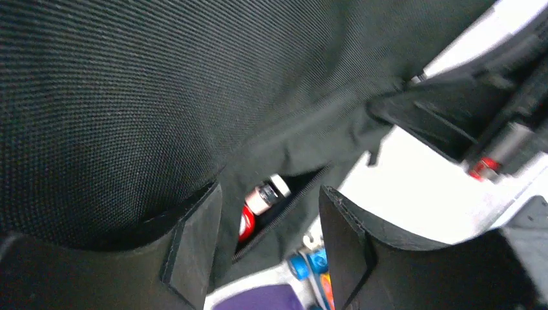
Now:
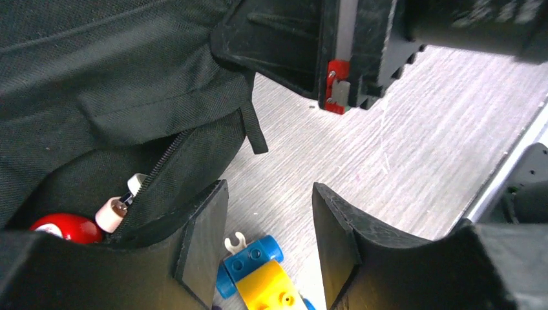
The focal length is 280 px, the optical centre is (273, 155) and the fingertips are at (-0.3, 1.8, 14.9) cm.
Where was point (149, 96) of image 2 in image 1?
[325, 139]
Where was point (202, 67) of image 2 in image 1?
[359, 120]
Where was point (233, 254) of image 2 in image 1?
[310, 249]
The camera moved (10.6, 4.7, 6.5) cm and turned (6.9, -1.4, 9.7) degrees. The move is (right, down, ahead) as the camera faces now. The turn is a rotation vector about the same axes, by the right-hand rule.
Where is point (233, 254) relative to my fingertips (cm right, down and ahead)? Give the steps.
In image 1: (310, 249)
Lens distortion: small
With the camera's turn undone = (310, 249) rotated by (-6.9, 1.4, -9.7) degrees = (338, 280)
Shift in x = 338 - 233 = 105 px
Pixels from centre = 338 - 273 = 65 px
Depth = (focal length × move right - pixels from centre × move ahead) / shift = (280 × 10.6 - 65 × 6.5) / 105 = (2968 - 422.5) / 105 = 2545.5 / 105 = 24.2 cm
Right of the camera = (x - centre x) × depth / focal length = (233 - 273) × 24.2 / 280 = -3.5 cm
Down from the camera = (y - centre y) × depth / focal length = (254 - 155) × 24.2 / 280 = 8.6 cm
Offset = (right, down, depth) - fingertips = (-3.5, 8.6, 24.2) - (-0.3, 1.8, 14.9) = (-3.2, 6.8, 9.3) cm
Between the fingers? no
